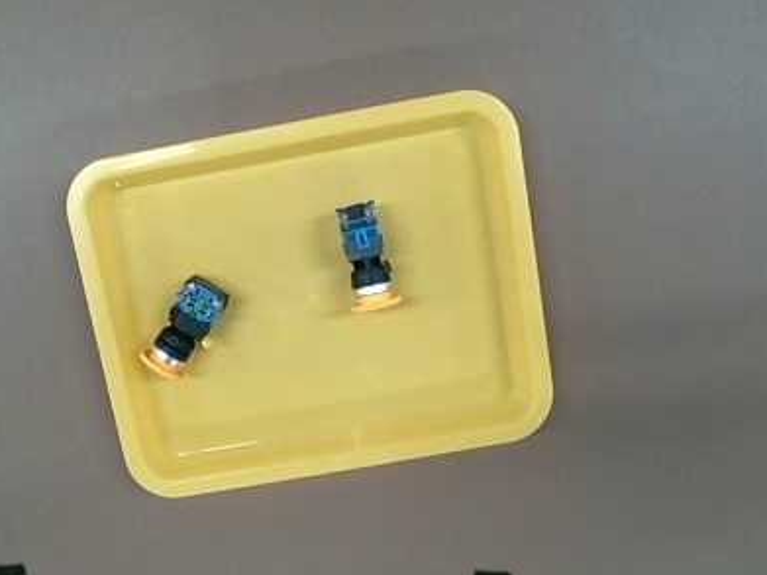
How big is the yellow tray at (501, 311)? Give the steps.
True size ≈ 33.5 cm
Edges: (94, 336), (535, 258)
Size in the image = √((535 - 94)² + (336 - 258)²) = 448 px
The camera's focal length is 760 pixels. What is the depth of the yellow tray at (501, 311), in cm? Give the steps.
Distance from the camera = focal length · true size / size in the image = 760 · 33.5 / 448 = 56.8 cm
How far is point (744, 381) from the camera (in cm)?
59.3
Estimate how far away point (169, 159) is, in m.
0.551
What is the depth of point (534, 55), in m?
0.556
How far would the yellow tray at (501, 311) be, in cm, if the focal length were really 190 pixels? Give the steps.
Distance from the camera = focal length · true size / size in the image = 190 · 33.5 / 448 = 14.2 cm
